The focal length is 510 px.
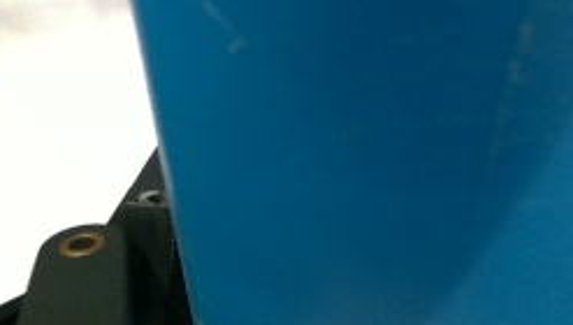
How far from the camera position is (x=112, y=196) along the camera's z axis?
0.280 meters

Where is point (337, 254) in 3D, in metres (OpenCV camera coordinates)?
(0.005, 0.009, 0.052)

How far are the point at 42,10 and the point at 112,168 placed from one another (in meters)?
0.186

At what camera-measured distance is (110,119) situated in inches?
12.58

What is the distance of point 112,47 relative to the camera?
1.207 feet

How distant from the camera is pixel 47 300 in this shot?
0.066m

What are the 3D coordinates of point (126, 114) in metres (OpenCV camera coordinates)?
(-0.103, -0.031, 0.323)

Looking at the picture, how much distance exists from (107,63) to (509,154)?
35.1 centimetres

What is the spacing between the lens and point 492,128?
4.2 centimetres

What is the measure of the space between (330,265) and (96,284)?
1.36 inches

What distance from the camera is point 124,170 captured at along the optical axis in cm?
29.3

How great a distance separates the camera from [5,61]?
0.348 metres

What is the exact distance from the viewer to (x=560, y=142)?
0.142 feet

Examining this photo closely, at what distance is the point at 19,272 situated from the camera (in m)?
0.246

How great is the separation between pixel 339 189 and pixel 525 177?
0.65 inches

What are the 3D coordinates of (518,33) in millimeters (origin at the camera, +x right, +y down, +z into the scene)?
(17, -10, 37)

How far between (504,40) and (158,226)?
63 mm
